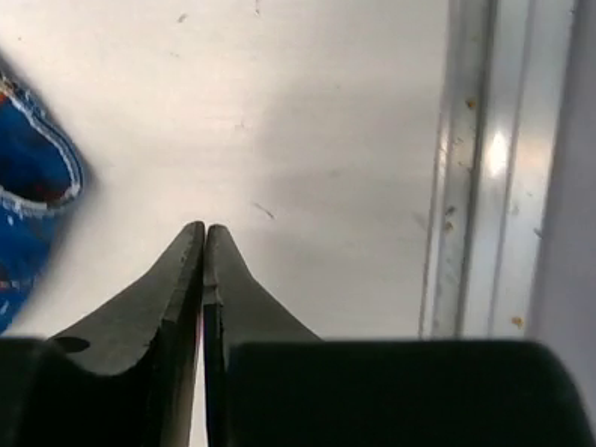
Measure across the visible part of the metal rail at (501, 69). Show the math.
Real size ≈ 3.0 cm
Edges: (449, 62), (564, 78)
Size in pixels = √((564 − 449)² + (78 − 62)²) = 116 px
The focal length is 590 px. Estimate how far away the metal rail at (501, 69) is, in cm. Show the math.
Depth = focal length × real size / size in pixels = 590 × 3.0 / 116 = 15.3 cm
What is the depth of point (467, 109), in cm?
16.9
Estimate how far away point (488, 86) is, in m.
0.166
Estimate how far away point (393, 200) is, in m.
0.182
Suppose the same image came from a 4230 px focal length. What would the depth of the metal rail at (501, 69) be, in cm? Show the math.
Depth = focal length × real size / size in pixels = 4230 × 3.0 / 116 = 109.4 cm
